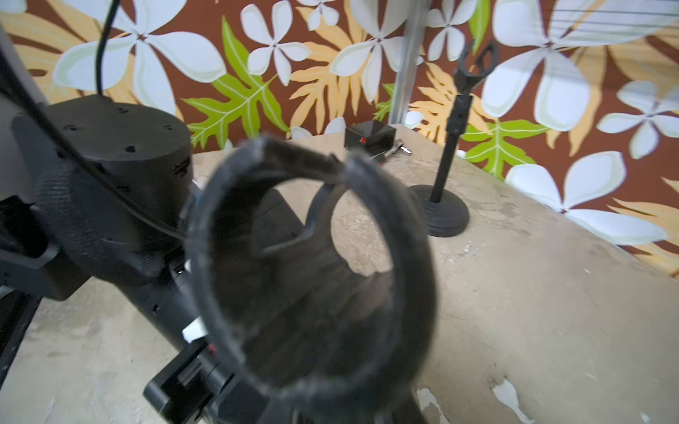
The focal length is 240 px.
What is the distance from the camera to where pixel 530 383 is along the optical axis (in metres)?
0.215

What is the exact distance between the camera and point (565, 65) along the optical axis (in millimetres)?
397

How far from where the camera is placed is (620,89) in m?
0.351

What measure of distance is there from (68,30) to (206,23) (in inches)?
7.81

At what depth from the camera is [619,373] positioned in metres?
0.225

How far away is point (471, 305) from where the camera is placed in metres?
0.272

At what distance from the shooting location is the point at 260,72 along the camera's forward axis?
0.524 m

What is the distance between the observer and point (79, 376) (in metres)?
0.202

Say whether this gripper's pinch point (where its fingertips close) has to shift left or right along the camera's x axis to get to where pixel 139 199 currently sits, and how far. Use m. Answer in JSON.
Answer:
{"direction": "left", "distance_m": 0.101}

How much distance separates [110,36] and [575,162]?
812 mm

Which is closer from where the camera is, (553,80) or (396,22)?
(553,80)

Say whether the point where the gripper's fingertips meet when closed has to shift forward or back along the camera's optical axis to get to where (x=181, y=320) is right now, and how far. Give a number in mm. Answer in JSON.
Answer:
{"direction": "forward", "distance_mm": 46}

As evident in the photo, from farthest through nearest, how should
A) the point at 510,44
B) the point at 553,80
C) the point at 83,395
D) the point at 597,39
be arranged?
the point at 510,44 > the point at 553,80 > the point at 597,39 > the point at 83,395

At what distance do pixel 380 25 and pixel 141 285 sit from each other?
687 millimetres

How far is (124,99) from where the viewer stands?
1.458ft

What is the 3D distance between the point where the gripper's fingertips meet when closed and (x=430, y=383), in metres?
0.168

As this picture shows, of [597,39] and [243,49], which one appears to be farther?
[243,49]

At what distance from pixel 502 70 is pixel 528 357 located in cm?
49.5

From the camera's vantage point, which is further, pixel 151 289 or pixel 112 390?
pixel 112 390

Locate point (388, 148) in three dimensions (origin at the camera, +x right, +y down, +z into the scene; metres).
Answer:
(0.120, -0.138, 0.562)

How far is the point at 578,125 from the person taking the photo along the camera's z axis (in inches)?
15.73

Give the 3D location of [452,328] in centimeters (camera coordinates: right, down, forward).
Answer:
(11.9, 11.4, 24.9)

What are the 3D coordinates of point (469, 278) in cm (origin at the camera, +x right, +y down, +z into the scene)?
(16.4, 7.9, 29.9)

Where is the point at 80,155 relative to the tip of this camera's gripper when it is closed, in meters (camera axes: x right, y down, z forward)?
(-0.114, -0.073, 0.009)

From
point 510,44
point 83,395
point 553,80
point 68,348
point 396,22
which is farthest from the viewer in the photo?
point 396,22

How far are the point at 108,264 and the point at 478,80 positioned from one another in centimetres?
35.1

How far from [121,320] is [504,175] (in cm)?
67.2
